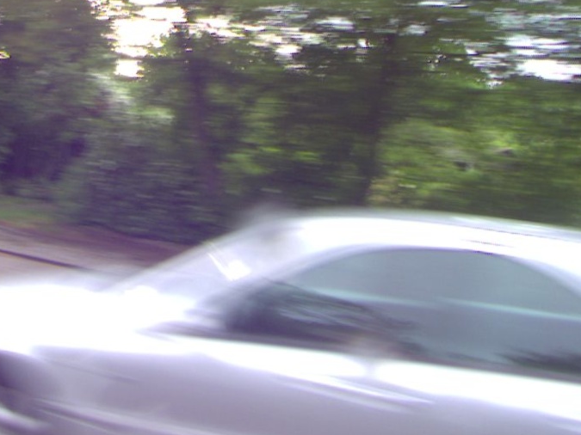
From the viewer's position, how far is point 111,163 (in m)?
17.3

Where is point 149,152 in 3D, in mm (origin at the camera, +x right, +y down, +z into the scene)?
(-2959, -1297, 17717)

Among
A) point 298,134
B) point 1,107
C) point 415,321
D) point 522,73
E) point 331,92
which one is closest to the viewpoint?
point 415,321

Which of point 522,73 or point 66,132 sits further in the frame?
point 66,132

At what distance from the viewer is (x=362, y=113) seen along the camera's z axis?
15488 mm

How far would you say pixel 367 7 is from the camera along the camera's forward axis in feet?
37.8

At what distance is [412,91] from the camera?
17.8 meters

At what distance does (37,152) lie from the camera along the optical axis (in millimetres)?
24136

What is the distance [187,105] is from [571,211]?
754cm

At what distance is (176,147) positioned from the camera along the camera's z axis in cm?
1666

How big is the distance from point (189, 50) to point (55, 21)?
2385 millimetres

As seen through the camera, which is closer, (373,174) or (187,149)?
(373,174)

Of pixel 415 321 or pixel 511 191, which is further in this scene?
pixel 511 191

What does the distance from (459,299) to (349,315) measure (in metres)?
1.36

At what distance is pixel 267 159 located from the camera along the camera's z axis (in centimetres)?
1643

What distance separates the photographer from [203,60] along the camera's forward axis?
15.2 m

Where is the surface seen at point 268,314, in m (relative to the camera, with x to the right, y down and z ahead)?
(-0.10, 0.40, 3.80)

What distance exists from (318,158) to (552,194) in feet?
13.3

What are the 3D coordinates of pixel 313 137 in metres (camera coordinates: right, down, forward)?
(0.36, -1.34, 15.36)

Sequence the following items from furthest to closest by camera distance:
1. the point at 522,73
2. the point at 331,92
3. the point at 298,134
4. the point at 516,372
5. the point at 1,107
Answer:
the point at 1,107, the point at 298,134, the point at 331,92, the point at 522,73, the point at 516,372

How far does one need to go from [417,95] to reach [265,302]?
12.8 meters

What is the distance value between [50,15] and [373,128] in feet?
19.6

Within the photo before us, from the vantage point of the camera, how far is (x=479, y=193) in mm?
14854
